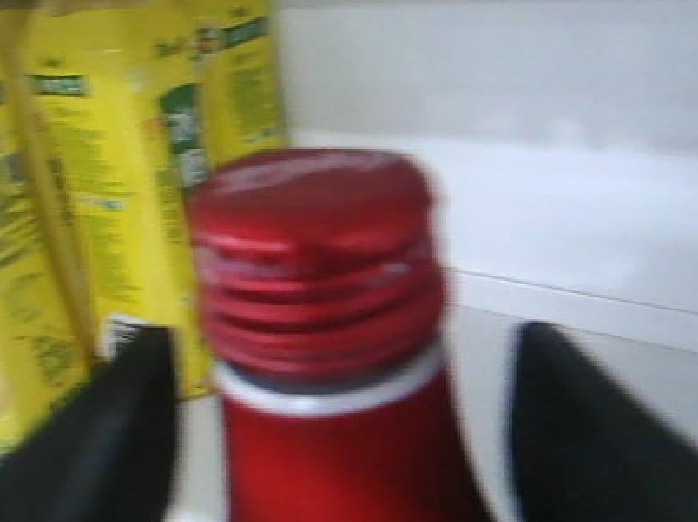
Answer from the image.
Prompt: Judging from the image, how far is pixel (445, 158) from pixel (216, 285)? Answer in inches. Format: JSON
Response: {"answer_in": 13.0}

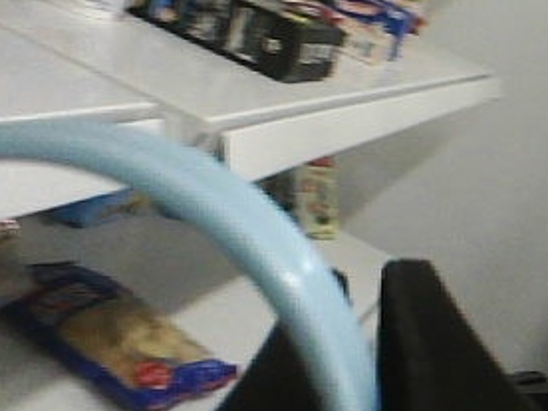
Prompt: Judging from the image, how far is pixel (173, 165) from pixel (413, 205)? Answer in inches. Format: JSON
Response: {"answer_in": 51.5}

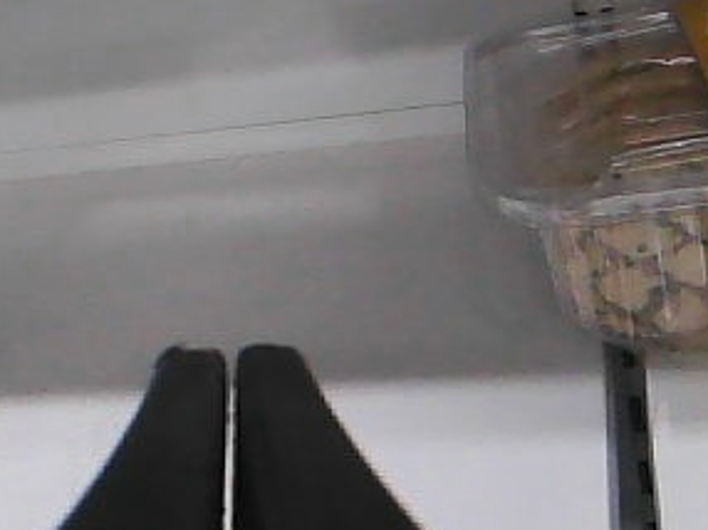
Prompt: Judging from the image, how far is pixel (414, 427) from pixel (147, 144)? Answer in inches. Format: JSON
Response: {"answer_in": 11.7}

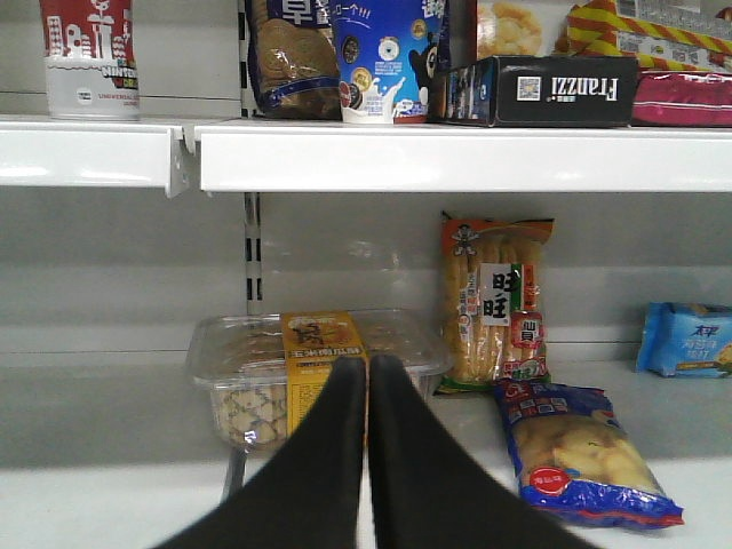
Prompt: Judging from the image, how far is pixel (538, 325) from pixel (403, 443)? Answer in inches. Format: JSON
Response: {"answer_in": 23.2}

